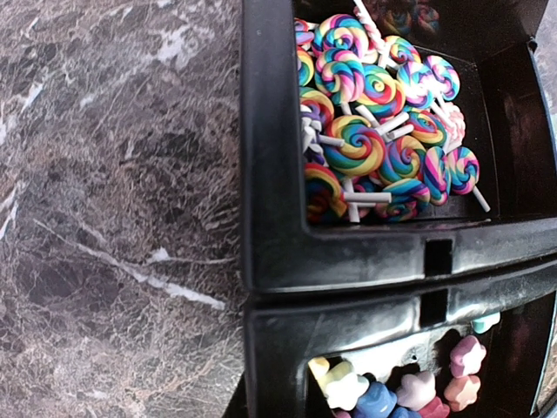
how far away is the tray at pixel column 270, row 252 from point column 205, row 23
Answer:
153 mm
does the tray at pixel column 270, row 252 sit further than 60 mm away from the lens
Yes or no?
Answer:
no
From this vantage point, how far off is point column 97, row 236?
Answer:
136 mm
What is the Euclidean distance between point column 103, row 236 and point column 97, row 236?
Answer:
3 mm
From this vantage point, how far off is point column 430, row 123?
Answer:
123 mm
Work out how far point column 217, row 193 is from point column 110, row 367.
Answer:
117 mm
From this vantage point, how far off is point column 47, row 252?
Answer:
131 mm
